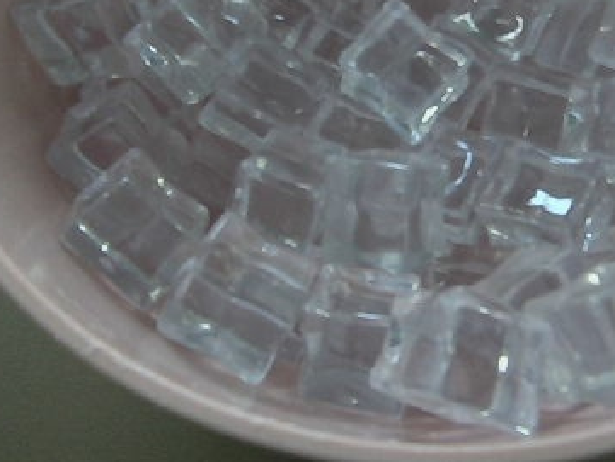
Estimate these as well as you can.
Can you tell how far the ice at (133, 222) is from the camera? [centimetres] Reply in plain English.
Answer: The camera is separated from the ice at (133, 222) by 17 cm.
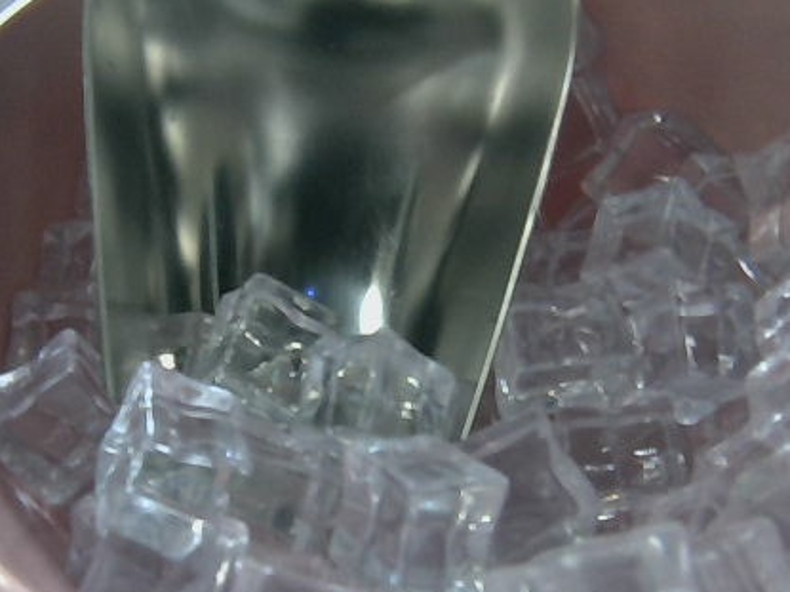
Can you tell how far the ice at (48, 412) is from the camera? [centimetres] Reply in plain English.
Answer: The camera is separated from the ice at (48, 412) by 18 cm.
